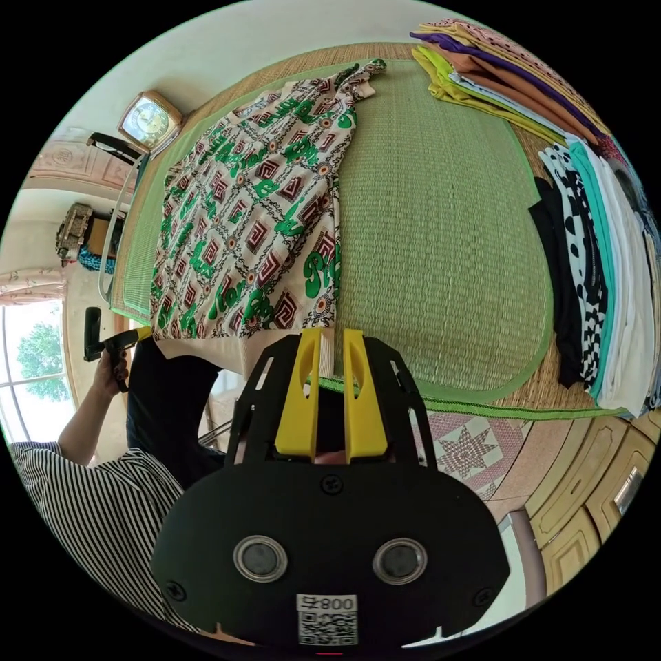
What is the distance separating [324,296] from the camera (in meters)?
0.217
